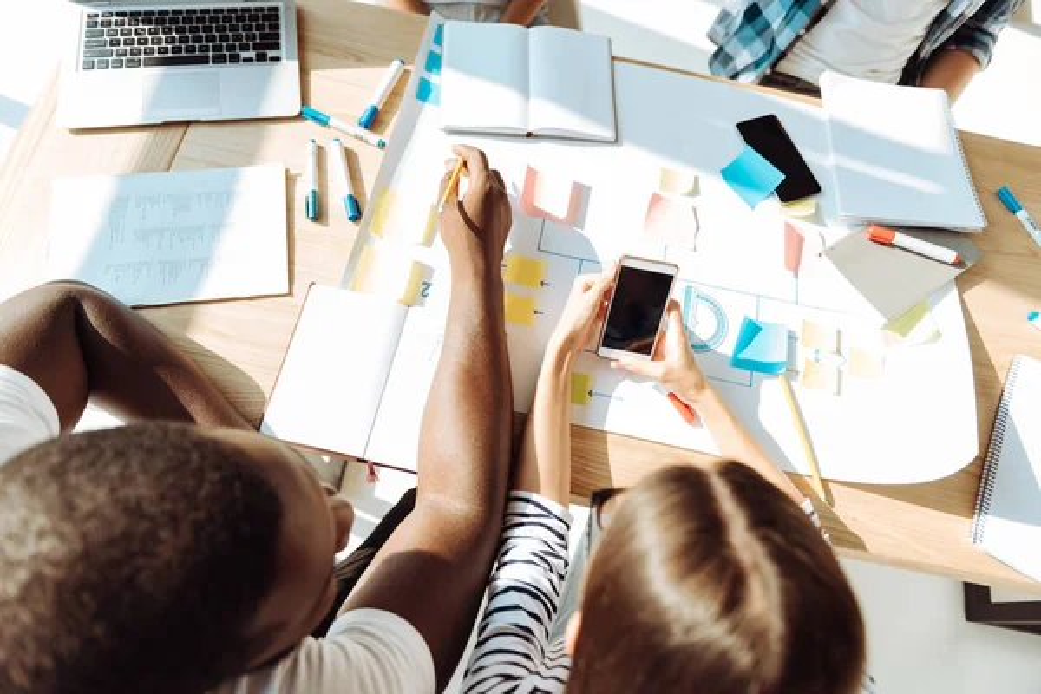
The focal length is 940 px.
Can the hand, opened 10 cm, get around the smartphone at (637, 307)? Yes
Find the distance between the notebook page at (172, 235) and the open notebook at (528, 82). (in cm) It's about 51.3 cm.
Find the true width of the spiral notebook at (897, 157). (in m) That'd be about 0.213 m.
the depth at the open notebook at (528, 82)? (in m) Maybe 1.299 m.
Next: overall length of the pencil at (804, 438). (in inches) Probably 6.5 in.
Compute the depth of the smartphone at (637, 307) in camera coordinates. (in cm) The camera is 116.2 cm from the smartphone at (637, 307).
